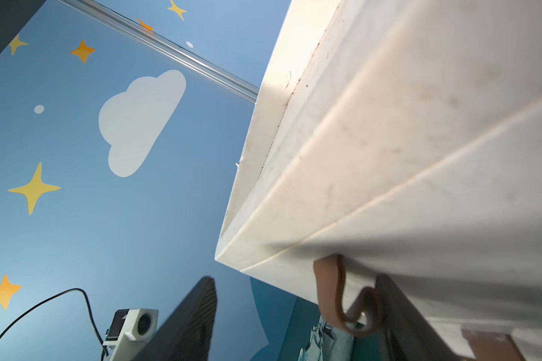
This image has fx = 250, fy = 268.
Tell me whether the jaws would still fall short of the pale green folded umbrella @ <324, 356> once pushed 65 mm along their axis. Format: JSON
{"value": true}
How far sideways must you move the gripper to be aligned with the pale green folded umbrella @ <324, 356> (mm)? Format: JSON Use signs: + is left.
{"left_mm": -48}
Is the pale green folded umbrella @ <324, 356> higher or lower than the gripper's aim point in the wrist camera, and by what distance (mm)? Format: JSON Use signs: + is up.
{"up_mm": -314}
